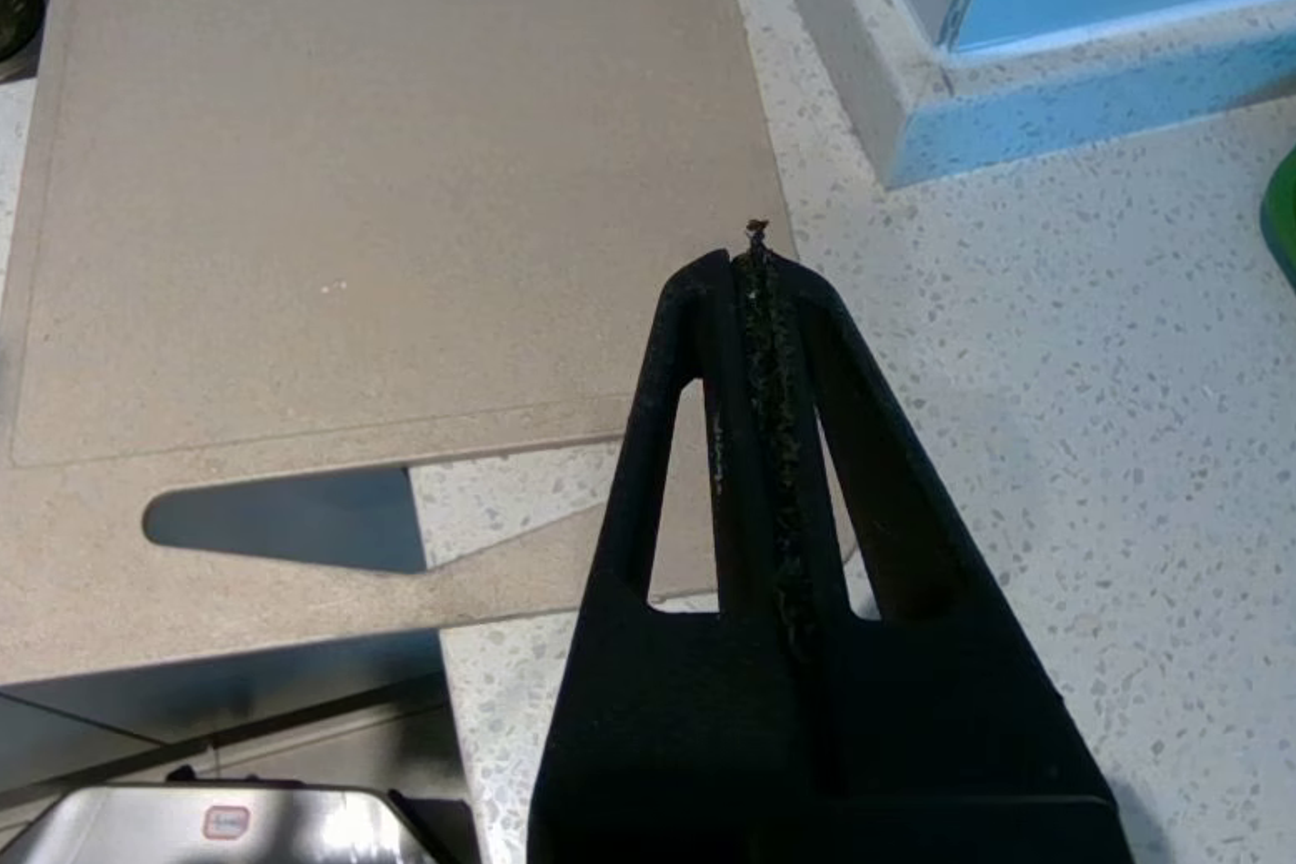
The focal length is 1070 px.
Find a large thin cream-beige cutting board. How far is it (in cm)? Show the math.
Location: (398, 144)
Endpoints: (15, 229), (775, 168)
Size in pixels = sqrt((775 - 15)^2 + (229 - 168)^2) = 762 px
Real size: about 25.0 cm
Depth = focal length * real size / size in pixels = 1070 * 25.0 / 762 = 35.1 cm
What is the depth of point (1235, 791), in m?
0.259
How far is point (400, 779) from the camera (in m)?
1.060
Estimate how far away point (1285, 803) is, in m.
0.257
